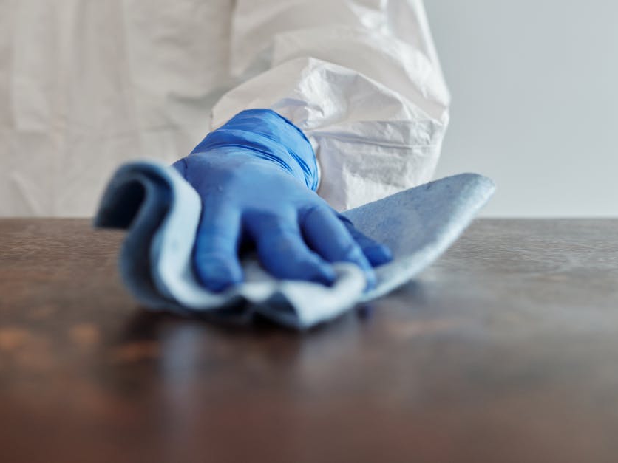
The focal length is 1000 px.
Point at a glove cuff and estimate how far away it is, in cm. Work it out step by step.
Pixel: (267, 142)
Endpoints: (222, 126), (316, 161)
Apparent size = √((316 − 222)² + (161 − 126)²) = 100 px
Actual size ≈ 9.0 cm
Depth = focal length × actual size ÷ apparent size = 1000 × 9.0 ÷ 100 = 90.0 cm
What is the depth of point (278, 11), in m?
1.180
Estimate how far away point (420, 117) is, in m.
1.045
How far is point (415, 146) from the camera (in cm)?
105.5
